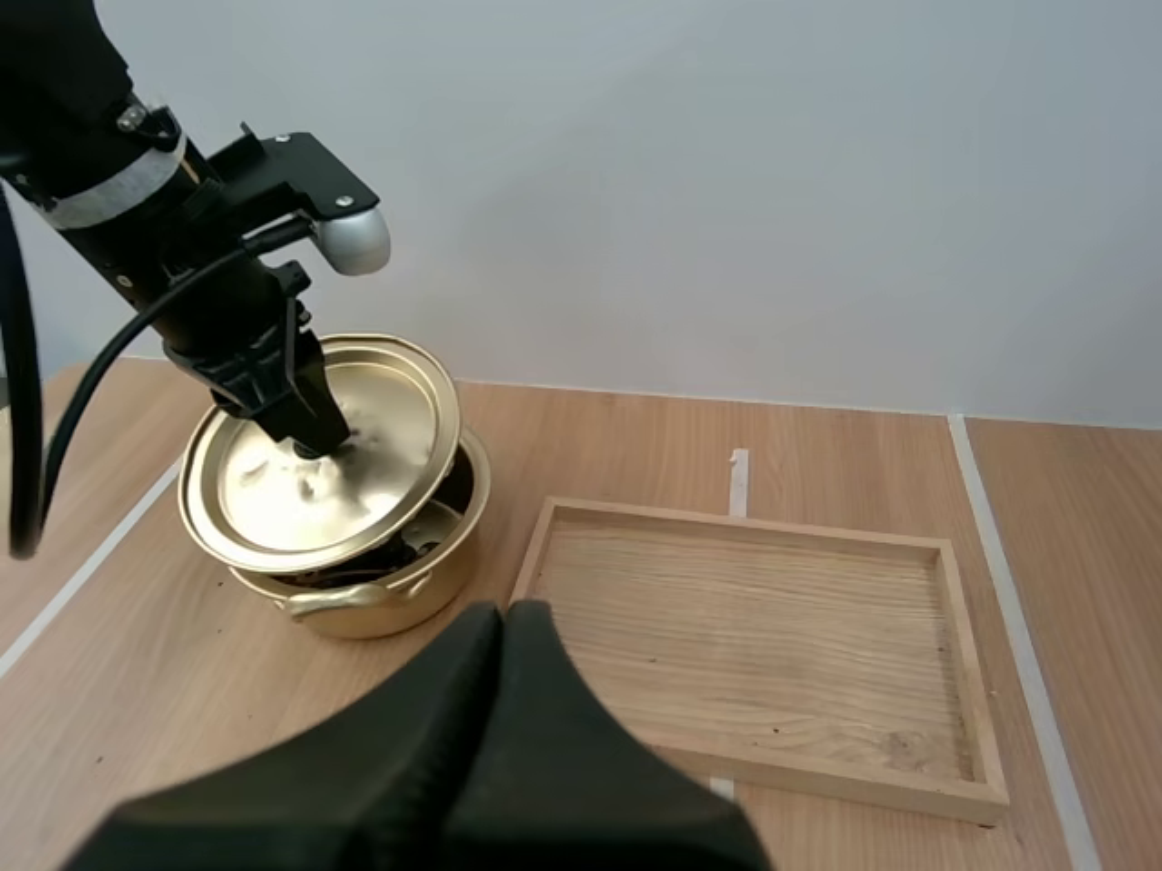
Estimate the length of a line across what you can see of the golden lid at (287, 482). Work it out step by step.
Real span ~ 16.4 cm
Opposite edges: (197, 540), (449, 379)
Apparent span = sqrt((449 - 197)**2 + (540 - 379)**2) = 299 px
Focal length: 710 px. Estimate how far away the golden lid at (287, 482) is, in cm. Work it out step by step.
Distance = focal length * real span / apparent span = 710 * 16.4 / 299 = 38.9 cm
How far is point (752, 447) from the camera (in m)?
0.545
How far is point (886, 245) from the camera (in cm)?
47.3
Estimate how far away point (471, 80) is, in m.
0.452
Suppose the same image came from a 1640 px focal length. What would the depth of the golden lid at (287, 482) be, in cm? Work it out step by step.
Distance = focal length * real span / apparent span = 1640 * 16.4 / 299 = 90.0 cm
